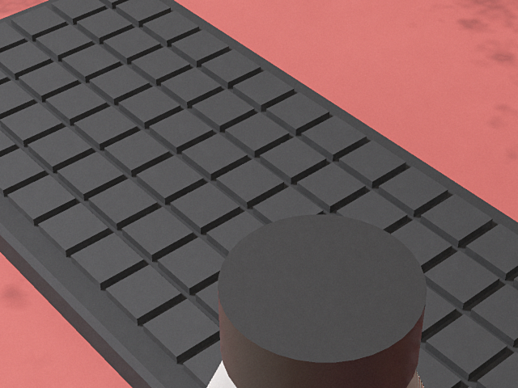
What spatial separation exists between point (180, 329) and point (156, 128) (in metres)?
0.10

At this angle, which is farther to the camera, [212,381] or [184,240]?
[184,240]

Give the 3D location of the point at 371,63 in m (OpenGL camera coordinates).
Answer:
(0.046, 0.053, -0.449)

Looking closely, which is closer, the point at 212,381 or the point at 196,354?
the point at 212,381

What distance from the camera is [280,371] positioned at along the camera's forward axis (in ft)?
0.49

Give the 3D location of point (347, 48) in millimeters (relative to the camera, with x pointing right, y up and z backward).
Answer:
(37, 60, -458)

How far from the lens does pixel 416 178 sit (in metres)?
0.37

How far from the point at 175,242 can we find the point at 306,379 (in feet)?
0.64

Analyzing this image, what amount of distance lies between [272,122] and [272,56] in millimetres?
70

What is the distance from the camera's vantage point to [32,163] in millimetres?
374

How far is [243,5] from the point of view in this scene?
19.07 inches

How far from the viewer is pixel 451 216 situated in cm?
35.1

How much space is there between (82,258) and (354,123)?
0.11 m

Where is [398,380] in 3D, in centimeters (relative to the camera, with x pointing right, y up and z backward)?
(2.0, -2.6, -15.7)

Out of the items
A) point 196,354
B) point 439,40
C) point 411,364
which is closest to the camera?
point 411,364

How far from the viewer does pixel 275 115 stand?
39.4cm

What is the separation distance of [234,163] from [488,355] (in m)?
0.11

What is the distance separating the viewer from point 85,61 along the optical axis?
1.382ft

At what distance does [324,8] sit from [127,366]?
22.3 centimetres

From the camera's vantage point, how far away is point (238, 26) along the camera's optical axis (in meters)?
0.47

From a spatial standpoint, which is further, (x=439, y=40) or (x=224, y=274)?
(x=439, y=40)

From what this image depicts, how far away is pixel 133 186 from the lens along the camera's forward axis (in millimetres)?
364

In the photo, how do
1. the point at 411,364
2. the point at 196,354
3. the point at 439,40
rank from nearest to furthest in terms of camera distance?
the point at 411,364 → the point at 196,354 → the point at 439,40
